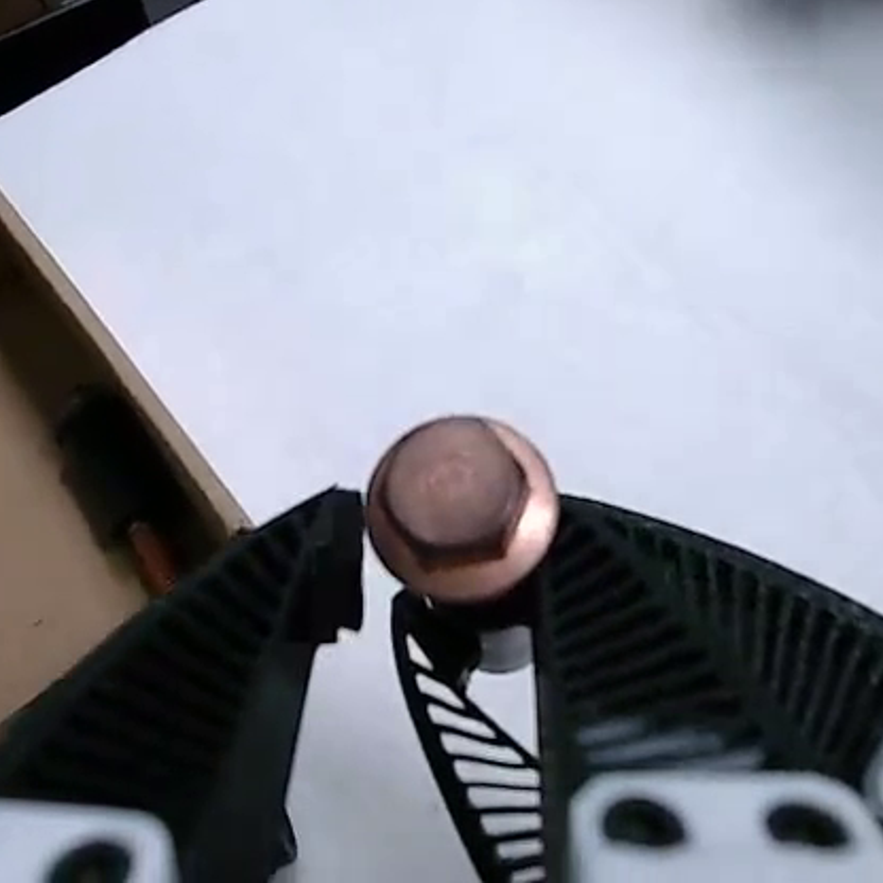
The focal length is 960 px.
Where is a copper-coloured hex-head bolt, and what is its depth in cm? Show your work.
Location: (461, 512)
Endpoints: (395, 575), (527, 443)
Size in the image = √((527 - 395)² + (575 - 443)²) = 187 px
Actual size ≈ 2.5 cm
Distance from the camera = focal length · actual size / size in the image = 960 · 2.5 / 187 = 12.8 cm
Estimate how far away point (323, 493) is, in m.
0.128
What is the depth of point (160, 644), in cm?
10.0
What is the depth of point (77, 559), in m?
0.265
